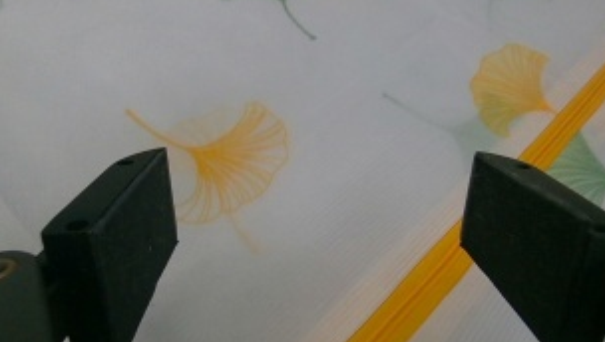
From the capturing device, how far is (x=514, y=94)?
0.186 m

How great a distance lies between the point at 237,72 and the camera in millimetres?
176

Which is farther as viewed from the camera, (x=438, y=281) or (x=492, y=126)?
(x=492, y=126)

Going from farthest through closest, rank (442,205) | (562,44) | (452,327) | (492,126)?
(562,44), (492,126), (442,205), (452,327)

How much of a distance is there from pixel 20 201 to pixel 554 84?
213 mm

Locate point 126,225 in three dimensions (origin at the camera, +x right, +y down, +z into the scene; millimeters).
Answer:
(-32, 10, 77)

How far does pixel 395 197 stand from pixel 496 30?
0.360ft

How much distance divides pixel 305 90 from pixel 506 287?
110mm

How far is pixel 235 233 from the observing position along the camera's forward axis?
13.8 centimetres

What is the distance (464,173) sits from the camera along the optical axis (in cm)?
16.1

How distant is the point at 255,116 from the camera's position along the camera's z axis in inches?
6.50

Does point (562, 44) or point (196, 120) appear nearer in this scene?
point (196, 120)

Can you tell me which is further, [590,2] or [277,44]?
[590,2]

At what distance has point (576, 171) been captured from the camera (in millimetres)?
167

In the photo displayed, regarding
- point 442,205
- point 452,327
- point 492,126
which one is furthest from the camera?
point 492,126

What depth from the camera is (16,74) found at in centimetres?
16.3

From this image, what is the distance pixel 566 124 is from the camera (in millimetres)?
180

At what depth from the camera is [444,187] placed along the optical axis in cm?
15.6

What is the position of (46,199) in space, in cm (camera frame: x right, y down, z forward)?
(-8.3, 0.9, 13.7)

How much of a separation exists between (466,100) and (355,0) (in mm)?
71

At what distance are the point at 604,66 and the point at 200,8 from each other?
0.184 metres

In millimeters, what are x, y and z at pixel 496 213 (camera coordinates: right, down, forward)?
(41, 9, 93)

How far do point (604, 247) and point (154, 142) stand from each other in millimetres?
134
